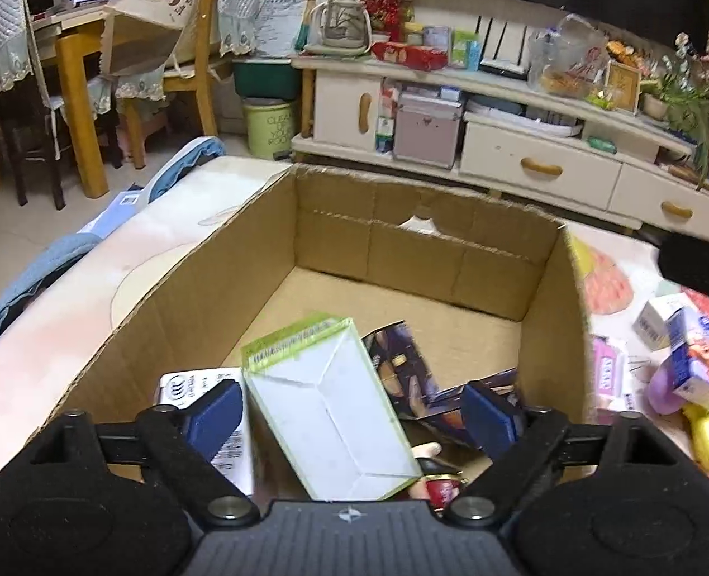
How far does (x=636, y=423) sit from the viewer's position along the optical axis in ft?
0.25

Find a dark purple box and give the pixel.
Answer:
(404, 374)

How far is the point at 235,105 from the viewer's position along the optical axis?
5.565ft

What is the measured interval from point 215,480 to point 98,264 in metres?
0.38

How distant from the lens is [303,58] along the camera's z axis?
4.202 feet

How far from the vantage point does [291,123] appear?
151.6 centimetres

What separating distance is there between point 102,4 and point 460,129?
1.33 metres

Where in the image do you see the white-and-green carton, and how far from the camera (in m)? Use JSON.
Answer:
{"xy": [332, 402], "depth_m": 0.137}

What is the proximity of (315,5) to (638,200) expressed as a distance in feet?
4.47

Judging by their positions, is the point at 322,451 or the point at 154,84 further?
the point at 154,84

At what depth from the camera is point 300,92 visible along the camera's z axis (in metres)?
1.45

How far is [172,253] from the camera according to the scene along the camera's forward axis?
0.38m

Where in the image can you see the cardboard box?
(164, 301)

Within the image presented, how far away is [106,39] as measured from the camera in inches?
41.78

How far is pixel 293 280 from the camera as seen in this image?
32.6 cm

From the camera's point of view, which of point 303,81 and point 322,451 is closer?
point 322,451

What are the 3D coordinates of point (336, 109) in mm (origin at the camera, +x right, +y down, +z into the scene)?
(-66, -624, 1351)

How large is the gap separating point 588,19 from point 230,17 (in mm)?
1268

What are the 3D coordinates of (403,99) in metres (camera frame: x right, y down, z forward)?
(0.154, -0.597, 1.205)

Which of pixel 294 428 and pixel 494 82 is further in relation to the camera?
pixel 494 82
